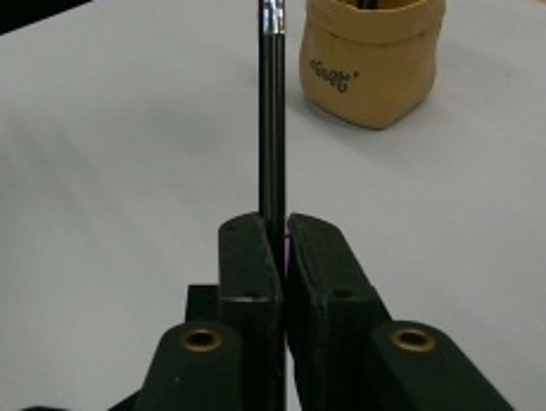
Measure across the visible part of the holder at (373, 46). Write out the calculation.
Physical size ~ 7.4 cm
Opposite edges: (306, 30), (435, 49)
Size in the image = sqrt((435 - 306)**2 + (49 - 30)**2) = 130 px
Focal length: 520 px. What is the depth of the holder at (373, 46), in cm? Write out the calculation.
Distance = focal length * physical size / size in the image = 520 * 7.4 / 130 = 29.6 cm
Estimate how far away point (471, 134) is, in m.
0.304
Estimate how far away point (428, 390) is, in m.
0.060
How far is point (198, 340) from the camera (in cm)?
7.2
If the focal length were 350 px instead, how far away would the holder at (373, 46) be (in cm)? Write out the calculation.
Distance = focal length * physical size / size in the image = 350 * 7.4 / 130 = 19.9 cm
